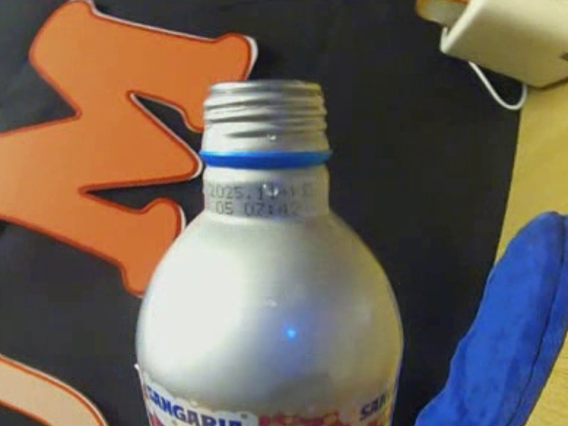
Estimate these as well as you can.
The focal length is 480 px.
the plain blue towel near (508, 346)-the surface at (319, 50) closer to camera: the plain blue towel near (508, 346)
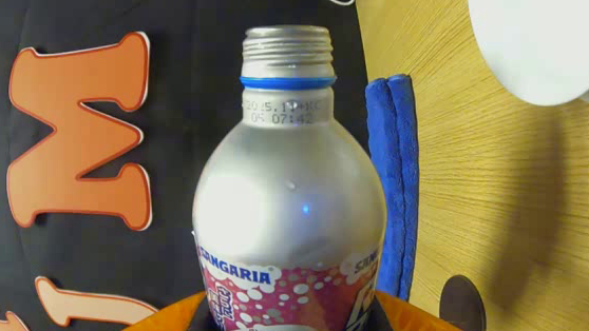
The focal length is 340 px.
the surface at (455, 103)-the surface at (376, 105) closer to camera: the surface at (455, 103)
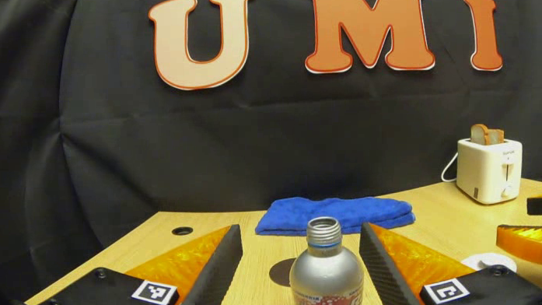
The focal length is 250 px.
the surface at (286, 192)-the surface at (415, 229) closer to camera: the surface at (415, 229)
